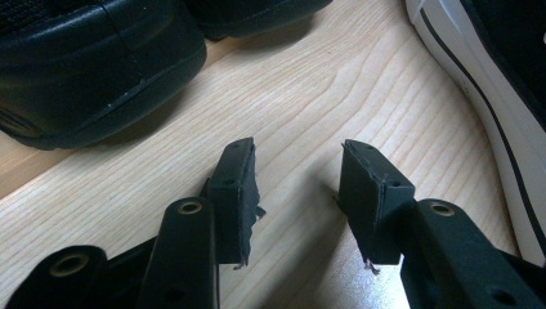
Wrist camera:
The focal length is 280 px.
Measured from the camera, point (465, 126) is 13.2cm away.
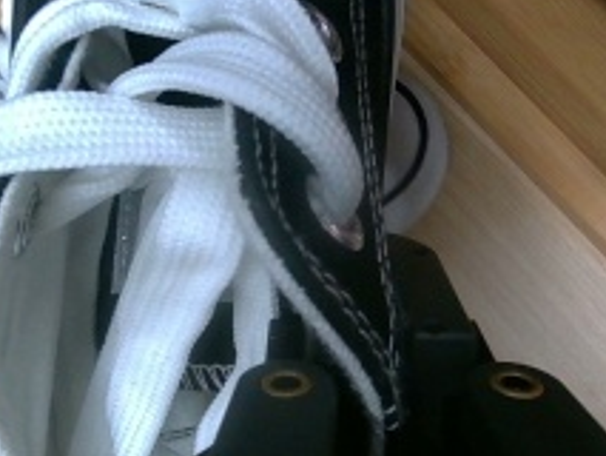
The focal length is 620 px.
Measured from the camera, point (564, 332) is 25.7cm away.
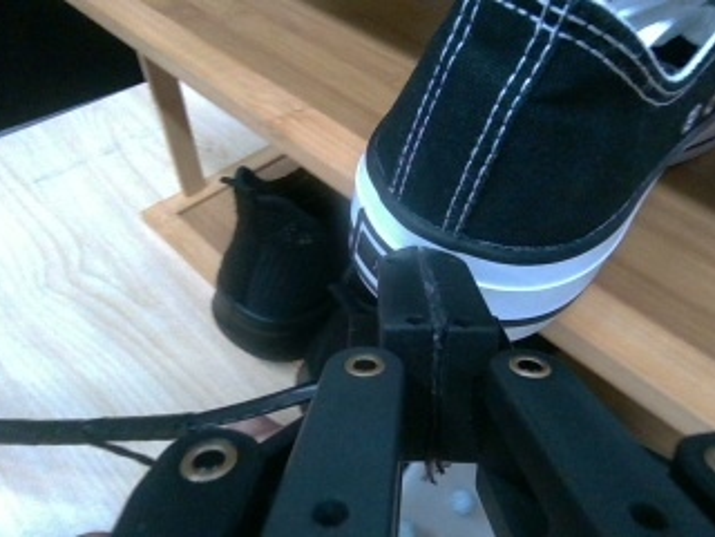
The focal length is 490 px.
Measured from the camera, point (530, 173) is 12.0cm away.
